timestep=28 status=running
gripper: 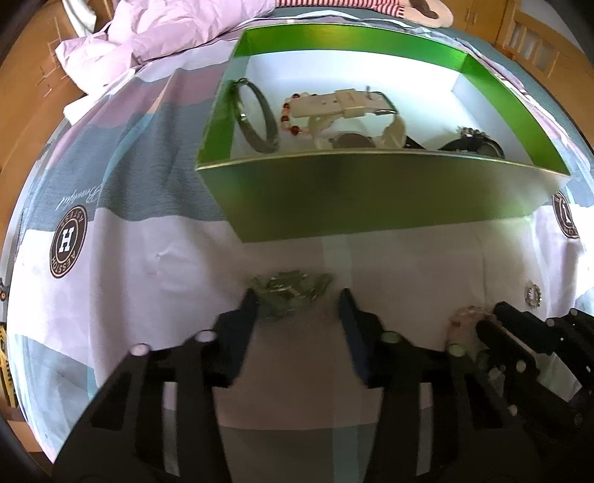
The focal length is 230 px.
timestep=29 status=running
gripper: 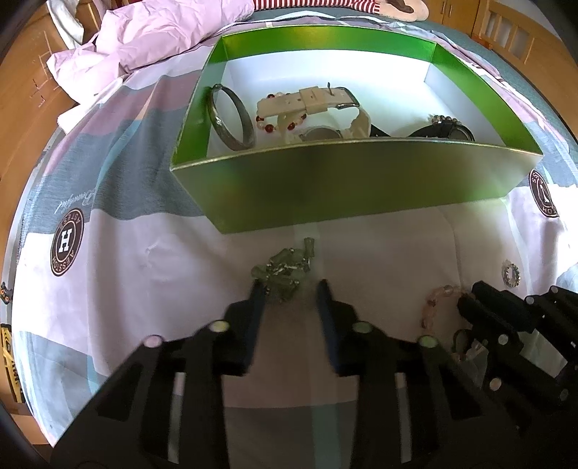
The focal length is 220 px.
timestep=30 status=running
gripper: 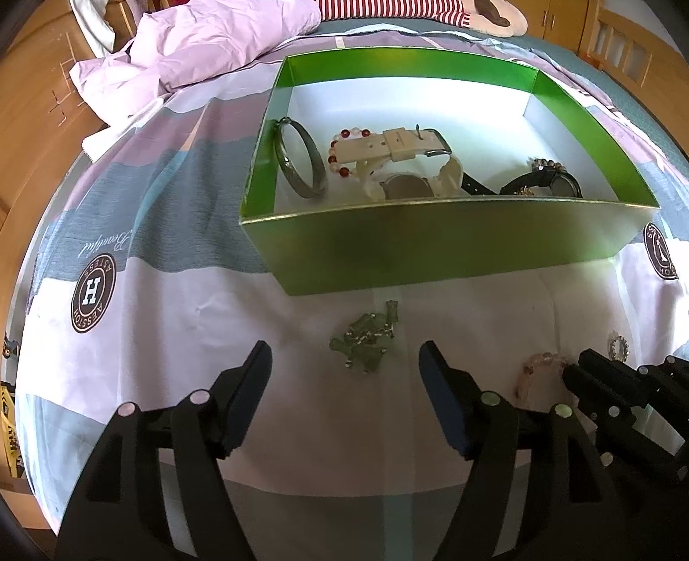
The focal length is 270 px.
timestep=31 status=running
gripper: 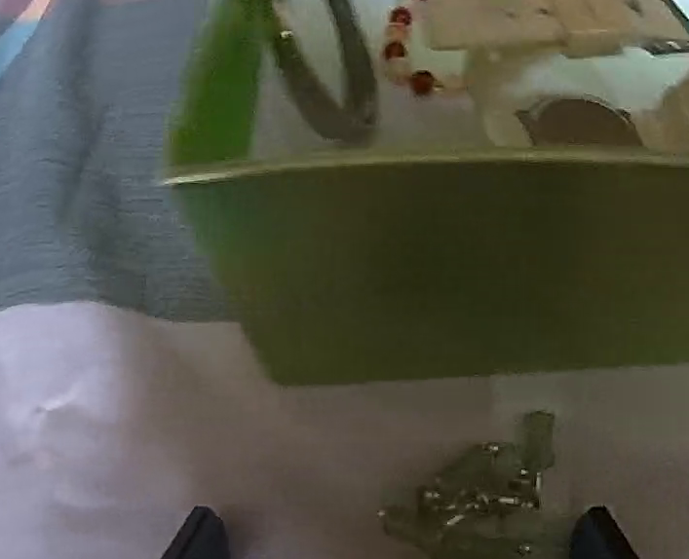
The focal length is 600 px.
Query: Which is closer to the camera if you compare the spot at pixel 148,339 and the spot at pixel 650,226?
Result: The spot at pixel 650,226, I think.
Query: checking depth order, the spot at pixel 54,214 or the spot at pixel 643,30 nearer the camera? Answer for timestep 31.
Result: The spot at pixel 643,30 sits closer.
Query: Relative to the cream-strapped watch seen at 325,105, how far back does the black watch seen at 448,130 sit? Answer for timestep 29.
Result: Estimated 1.7 in.
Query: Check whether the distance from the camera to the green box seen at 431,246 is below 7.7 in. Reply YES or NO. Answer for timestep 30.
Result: YES
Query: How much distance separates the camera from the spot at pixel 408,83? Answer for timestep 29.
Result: I'd estimate 8.6 in.
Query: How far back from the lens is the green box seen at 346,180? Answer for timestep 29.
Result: It's 4.1 in away.
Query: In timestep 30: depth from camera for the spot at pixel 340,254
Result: About 4.6 in.
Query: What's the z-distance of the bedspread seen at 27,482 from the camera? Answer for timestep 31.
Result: I'd estimate 4.9 in.
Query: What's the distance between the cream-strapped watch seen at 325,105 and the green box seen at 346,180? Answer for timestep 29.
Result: Just about 2.0 in.
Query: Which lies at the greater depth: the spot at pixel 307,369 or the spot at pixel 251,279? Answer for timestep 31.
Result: I think the spot at pixel 307,369.
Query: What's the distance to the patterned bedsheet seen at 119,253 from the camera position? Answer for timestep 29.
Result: About 5.5 in.
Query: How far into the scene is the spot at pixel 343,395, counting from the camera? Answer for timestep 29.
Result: Approximately 3.9 in.
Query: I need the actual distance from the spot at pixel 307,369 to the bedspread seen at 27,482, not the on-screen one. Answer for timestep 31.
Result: Estimated: 3.0 in.
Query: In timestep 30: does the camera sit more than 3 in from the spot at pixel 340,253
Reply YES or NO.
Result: YES
